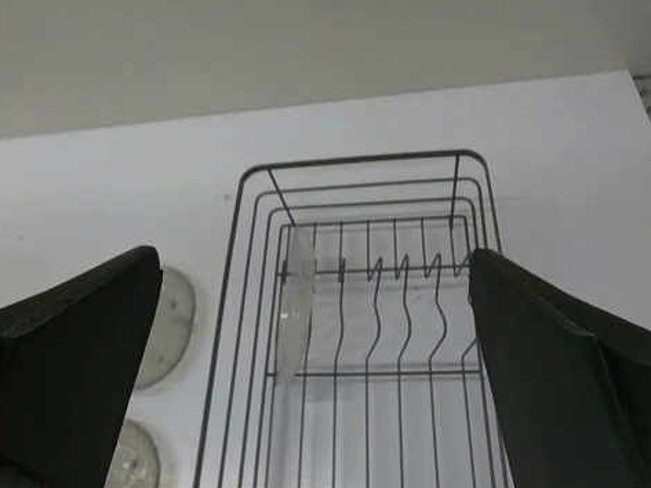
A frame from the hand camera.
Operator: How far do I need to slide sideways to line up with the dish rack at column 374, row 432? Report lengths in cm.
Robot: 4.4 centimeters to the right
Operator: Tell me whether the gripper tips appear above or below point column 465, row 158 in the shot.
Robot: below
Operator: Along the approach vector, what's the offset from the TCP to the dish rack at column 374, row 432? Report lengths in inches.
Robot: 2.8 inches
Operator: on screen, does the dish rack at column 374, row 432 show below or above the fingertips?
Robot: below
